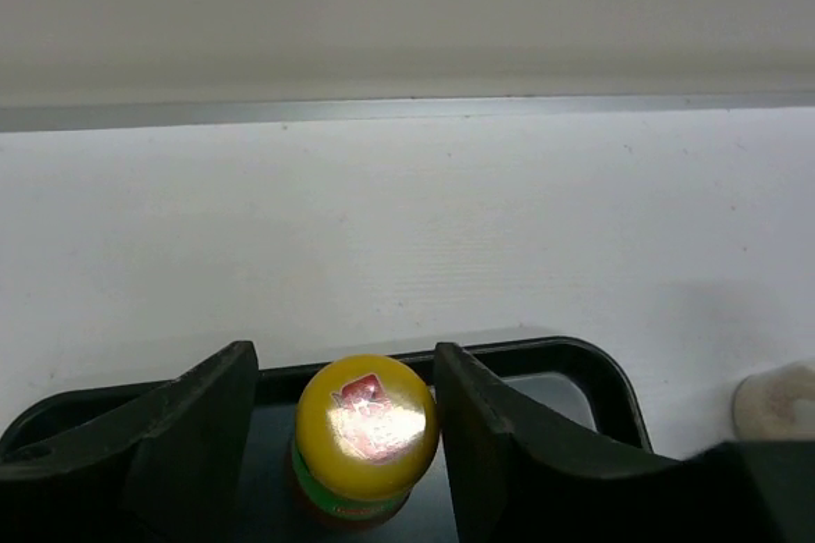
Give the straight-line distance between the yellow-labelled bottle and the tool tip. Something like 0.034m.
